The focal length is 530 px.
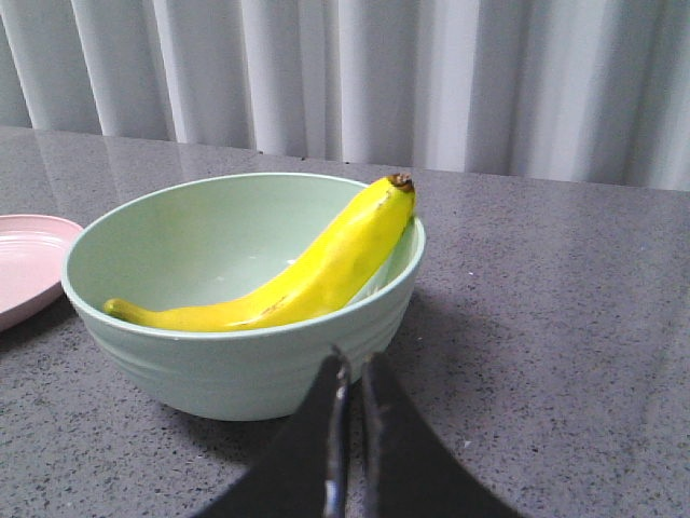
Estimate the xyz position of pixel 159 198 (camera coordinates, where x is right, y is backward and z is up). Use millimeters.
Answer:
(-128, -356, 33)

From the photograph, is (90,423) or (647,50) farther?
(647,50)

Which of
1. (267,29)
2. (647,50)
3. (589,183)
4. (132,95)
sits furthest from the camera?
(132,95)

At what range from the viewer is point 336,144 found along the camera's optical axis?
74.4 centimetres

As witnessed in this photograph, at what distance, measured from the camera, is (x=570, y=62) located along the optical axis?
58.6 cm

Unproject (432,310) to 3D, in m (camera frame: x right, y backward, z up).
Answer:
(0.063, -0.395, -0.047)

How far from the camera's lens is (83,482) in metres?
0.265

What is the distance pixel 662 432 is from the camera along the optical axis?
11.42 inches

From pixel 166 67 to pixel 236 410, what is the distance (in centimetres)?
64.5

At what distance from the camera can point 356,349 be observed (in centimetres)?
24.9

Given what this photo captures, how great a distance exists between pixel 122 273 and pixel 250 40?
479 millimetres

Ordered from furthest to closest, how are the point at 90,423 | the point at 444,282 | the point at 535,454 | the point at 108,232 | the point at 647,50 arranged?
the point at 647,50 > the point at 444,282 > the point at 108,232 > the point at 90,423 > the point at 535,454

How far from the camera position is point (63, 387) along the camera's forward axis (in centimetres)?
32.6

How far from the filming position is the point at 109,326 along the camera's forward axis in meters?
0.233

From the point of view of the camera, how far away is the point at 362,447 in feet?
0.306

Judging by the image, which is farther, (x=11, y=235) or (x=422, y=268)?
(x=11, y=235)

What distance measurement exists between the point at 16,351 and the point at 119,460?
13.7cm

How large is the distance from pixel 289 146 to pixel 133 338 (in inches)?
22.37

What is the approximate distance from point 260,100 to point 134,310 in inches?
19.87

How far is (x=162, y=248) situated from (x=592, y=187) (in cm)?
48.3

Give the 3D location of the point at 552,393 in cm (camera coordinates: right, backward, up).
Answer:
(12.1, -31.8, -8.7)

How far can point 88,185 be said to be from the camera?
2.096 ft

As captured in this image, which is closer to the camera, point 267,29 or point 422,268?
point 422,268
